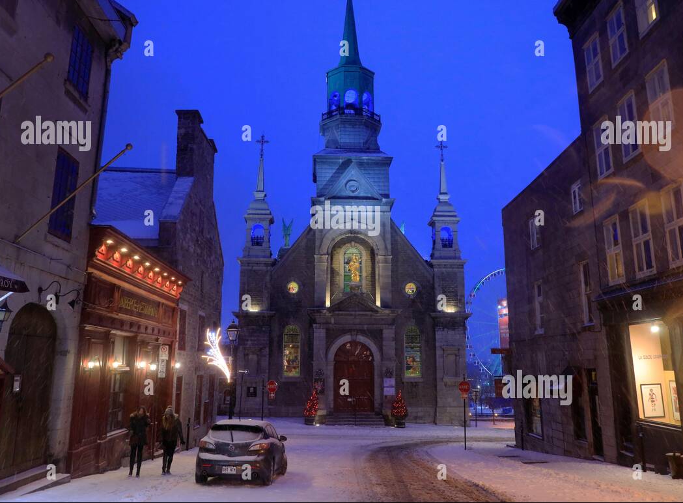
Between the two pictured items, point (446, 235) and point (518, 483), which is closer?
point (518, 483)

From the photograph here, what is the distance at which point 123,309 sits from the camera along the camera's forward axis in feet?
49.3

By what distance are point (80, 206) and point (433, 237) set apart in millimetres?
33440

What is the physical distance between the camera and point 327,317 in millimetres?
36907

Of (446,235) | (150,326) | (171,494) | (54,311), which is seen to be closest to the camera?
(171,494)

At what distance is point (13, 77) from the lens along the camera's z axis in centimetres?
990

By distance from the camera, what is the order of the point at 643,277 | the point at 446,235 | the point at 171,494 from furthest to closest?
1. the point at 446,235
2. the point at 643,277
3. the point at 171,494

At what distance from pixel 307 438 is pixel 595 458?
14079mm

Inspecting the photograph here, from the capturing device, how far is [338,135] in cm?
4651

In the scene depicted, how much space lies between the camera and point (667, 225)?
1309 centimetres

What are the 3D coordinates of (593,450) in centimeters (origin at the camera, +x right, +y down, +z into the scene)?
(812, 641, 1658)

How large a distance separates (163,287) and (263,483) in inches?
363

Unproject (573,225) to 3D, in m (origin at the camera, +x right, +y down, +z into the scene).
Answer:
(8.20, -0.93, 18.17)

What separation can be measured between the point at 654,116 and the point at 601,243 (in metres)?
4.27

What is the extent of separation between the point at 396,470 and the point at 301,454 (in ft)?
15.9

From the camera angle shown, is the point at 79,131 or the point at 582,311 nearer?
the point at 79,131

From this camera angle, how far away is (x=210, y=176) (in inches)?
979

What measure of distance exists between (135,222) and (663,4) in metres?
17.8

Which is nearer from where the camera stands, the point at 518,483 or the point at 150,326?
the point at 518,483

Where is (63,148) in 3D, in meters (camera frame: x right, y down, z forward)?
(-6.48, -2.41, 12.07)

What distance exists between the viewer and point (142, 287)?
641 inches

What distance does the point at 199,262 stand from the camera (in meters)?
23.2

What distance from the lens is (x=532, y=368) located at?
2156cm
